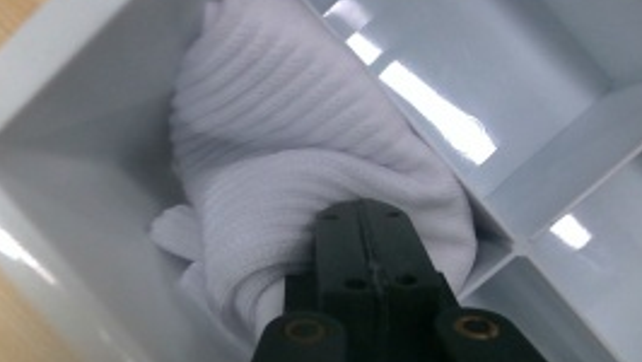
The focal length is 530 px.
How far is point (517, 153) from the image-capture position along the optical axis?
0.15 meters

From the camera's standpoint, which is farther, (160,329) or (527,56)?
(527,56)

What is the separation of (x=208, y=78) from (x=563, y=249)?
0.12 metres

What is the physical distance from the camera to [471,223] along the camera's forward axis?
0.10 meters

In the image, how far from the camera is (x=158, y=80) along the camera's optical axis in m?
0.11

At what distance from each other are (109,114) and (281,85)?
0.04 metres

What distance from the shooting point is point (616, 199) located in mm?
153

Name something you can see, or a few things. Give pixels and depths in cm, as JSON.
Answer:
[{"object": "pale blue divided tray", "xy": [44, 107], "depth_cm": 8.4}, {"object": "white ribbed cloth", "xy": [283, 167], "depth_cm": 9.2}]

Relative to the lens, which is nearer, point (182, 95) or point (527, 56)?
point (182, 95)

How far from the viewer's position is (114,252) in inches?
3.77

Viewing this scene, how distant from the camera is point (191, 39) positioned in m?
0.10

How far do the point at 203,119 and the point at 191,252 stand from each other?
3.3cm

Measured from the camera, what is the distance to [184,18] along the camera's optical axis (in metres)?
0.10

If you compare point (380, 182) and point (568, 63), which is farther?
point (568, 63)

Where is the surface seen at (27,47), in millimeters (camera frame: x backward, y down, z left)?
(-80, -20, 44)

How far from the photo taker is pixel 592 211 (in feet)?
0.50

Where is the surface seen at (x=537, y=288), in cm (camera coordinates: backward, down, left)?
(-11.7, 2.4, -4.8)

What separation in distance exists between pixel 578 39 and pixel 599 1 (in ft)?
0.07
